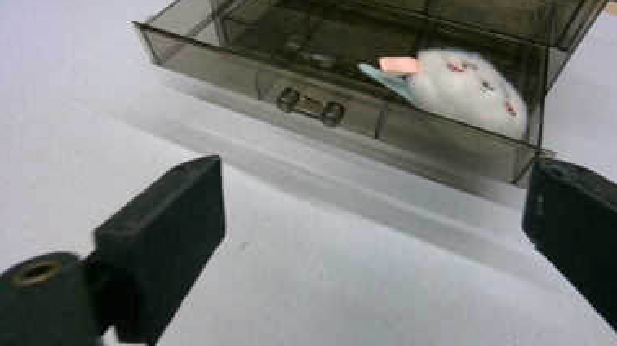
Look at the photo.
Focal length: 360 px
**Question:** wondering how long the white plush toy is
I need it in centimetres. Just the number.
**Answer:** 7.5

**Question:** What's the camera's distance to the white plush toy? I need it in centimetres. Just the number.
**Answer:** 16.1

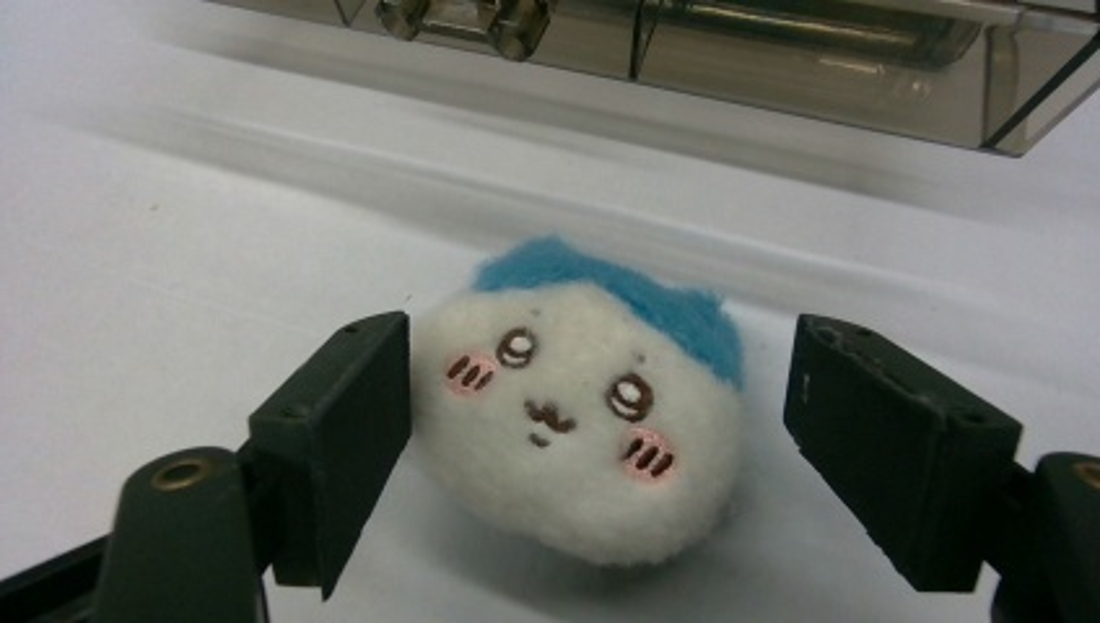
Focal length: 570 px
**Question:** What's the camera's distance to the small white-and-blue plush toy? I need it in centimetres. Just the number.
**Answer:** 9.0

